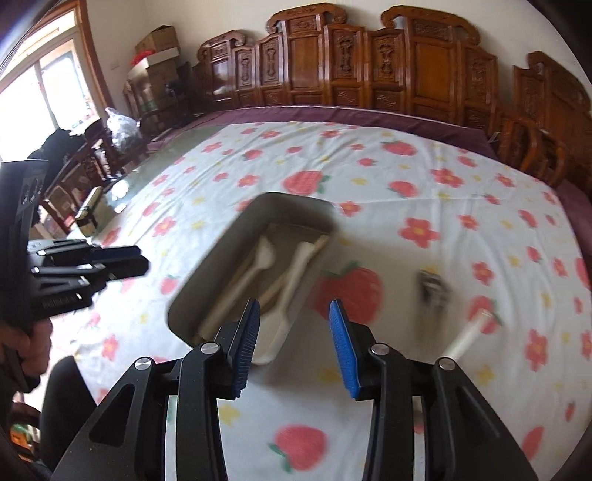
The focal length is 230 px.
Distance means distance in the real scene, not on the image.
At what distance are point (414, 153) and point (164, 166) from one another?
69.7cm

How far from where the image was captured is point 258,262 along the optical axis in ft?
0.872

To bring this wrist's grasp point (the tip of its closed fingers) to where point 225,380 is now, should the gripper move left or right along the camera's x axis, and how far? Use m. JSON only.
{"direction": "left", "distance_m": 0.024}

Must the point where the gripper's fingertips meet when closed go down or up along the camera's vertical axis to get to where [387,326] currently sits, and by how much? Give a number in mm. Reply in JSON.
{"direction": "down", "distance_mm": 42}

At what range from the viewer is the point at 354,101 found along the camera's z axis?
1.007 metres

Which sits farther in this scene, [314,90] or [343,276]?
[314,90]

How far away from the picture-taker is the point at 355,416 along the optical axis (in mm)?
159

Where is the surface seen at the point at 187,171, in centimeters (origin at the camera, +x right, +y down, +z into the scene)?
(-28.1, -20.4, 52.4)

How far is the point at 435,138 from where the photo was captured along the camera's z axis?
0.690 meters

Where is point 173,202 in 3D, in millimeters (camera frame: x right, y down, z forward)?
(-260, -102, 434)

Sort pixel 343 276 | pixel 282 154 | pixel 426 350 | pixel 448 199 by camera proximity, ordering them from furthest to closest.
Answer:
pixel 282 154 > pixel 448 199 > pixel 343 276 > pixel 426 350

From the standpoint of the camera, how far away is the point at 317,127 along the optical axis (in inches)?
22.17

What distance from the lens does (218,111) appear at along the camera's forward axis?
1.408 m

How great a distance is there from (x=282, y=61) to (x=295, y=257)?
1.373 m

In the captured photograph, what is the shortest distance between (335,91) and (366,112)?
254 mm

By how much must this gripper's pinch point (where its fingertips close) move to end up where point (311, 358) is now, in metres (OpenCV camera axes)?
(0.015, 0.069, 0.074)

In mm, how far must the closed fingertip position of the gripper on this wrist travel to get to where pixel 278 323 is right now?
100

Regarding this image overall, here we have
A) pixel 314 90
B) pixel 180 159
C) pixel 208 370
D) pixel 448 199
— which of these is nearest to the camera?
pixel 208 370

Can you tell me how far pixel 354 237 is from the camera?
29.2 centimetres

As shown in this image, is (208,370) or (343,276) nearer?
(208,370)

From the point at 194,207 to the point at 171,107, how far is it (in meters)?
1.596

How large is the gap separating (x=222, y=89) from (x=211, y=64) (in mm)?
272

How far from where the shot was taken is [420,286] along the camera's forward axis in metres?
0.230

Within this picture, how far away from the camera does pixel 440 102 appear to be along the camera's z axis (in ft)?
2.512

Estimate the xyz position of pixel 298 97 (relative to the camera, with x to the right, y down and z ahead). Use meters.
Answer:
(0.022, -0.904, 1.143)

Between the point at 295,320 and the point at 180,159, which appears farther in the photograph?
the point at 180,159

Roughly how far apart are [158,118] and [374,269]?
1.843m
